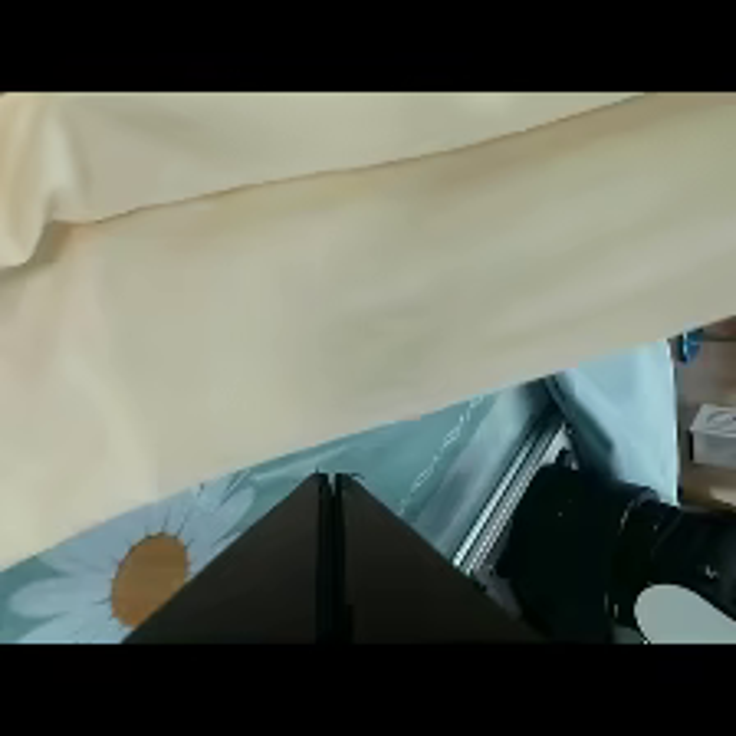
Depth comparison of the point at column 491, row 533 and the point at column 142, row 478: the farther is the point at column 491, row 533.
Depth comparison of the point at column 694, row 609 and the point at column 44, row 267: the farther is the point at column 694, row 609.
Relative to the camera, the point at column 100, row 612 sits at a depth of 31 centimeters.
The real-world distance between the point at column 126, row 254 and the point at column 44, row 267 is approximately 3 centimeters.
